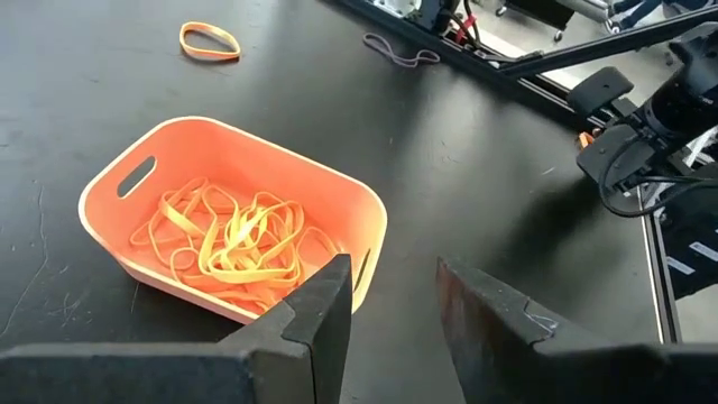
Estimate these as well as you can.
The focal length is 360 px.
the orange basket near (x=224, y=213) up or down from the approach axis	down
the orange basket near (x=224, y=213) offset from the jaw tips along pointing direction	12.9 cm
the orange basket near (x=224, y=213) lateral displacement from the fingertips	left: 10.2 cm
